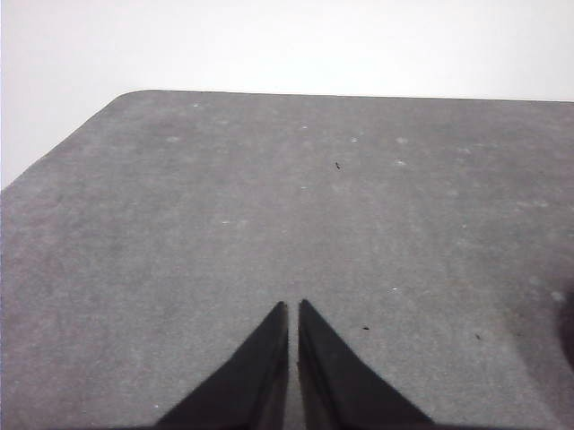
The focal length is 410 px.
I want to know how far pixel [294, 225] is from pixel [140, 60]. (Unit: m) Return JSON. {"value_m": 0.470}
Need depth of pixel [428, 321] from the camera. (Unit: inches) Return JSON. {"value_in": 11.0}
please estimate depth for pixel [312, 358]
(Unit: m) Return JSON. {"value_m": 0.089}
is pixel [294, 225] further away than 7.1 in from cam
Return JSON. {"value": true}
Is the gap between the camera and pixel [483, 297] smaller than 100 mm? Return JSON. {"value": false}
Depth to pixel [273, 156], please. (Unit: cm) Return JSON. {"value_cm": 49.7}
